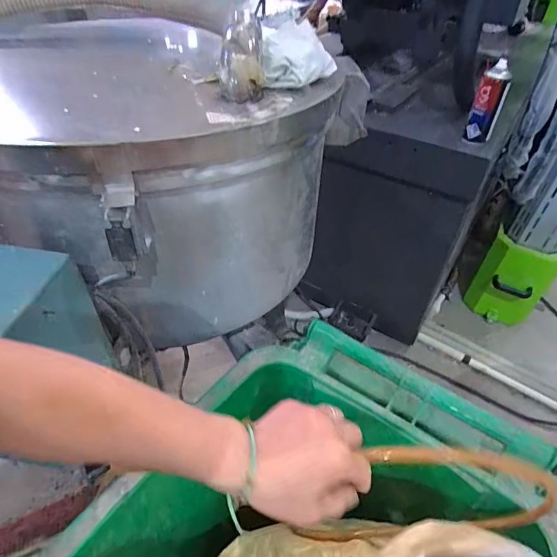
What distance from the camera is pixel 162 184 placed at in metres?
0.455

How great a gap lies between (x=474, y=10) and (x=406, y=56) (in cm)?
35.4

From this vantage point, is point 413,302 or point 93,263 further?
point 413,302

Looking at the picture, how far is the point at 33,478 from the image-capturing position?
1.088 metres

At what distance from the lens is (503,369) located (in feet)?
4.551

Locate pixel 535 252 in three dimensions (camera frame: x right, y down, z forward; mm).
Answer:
(879, -89, 1370)

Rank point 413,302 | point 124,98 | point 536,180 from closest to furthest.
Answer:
point 124,98 < point 536,180 < point 413,302

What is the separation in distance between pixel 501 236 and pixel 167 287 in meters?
1.274

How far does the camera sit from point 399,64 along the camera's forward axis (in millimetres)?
1352

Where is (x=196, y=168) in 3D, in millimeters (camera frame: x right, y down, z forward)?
(-92, -124, 453)

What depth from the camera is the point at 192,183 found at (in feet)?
1.542

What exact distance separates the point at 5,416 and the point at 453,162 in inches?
41.97

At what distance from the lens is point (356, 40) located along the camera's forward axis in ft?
4.604

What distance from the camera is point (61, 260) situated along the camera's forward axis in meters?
0.447

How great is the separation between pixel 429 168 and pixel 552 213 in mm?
551

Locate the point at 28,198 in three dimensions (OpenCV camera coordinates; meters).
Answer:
(-0.290, -0.093, 0.464)

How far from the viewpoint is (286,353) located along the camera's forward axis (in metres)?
0.594

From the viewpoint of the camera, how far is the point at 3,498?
1055 millimetres

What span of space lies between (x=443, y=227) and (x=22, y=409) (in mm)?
1153

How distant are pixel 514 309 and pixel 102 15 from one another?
1.574 metres

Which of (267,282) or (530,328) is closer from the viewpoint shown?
(267,282)

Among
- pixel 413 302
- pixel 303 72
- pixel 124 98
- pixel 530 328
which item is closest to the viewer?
pixel 303 72
